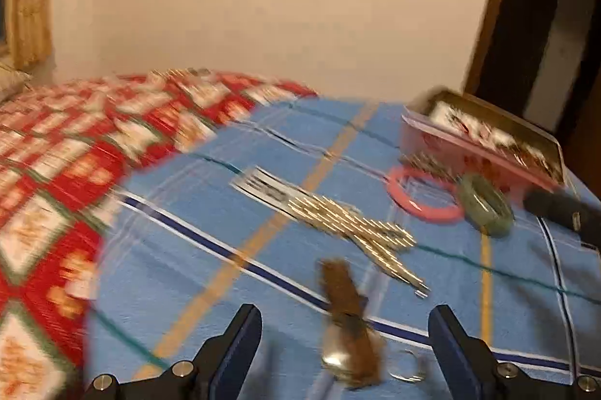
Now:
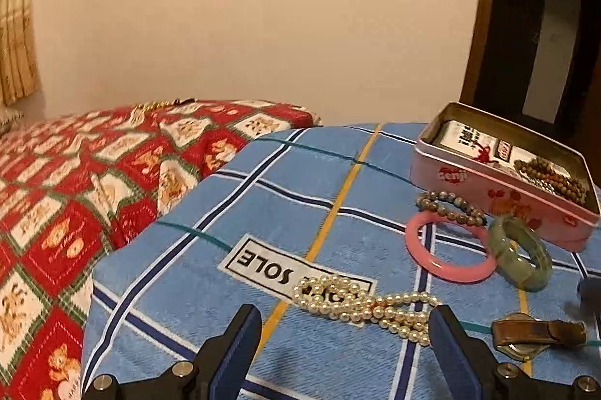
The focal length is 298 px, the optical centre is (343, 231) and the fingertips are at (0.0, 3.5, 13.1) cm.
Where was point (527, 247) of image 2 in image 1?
[493, 204]
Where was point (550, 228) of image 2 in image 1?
[517, 193]
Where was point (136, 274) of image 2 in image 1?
[161, 184]
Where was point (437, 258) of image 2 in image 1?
[412, 200]
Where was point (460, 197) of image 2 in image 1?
[438, 160]
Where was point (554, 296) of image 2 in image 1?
[515, 245]
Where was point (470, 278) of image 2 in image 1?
[438, 217]
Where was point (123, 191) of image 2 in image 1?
[146, 135]
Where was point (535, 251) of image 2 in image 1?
[500, 207]
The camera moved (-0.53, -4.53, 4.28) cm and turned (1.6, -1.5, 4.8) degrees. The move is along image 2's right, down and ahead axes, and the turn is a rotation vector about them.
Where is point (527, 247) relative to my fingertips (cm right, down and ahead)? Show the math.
In image 1: (493, 204)
Lens distortion: too large to triangulate
Depth by eye ≈ 22.6 cm
Right of the camera ≈ 16.1 cm
Down from the camera ≈ 1.4 cm
Offset = (right, down, depth) - fingertips = (16.1, 1.4, 22.6) - (0.0, 3.5, 13.1) = (16.1, -2.1, 9.5) cm
Is that point where the fingertips would close? no
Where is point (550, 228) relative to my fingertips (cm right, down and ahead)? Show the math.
In image 1: (517, 193)
Lens distortion: too large to triangulate
Depth by eye ≈ 23.3 cm
Right of the camera ≈ 19.7 cm
Down from the camera ≈ -0.3 cm
Offset = (right, down, depth) - fingertips = (19.7, -0.3, 23.3) - (0.0, 3.5, 13.1) = (19.7, -3.8, 10.2) cm
Is that point where the fingertips would close? no
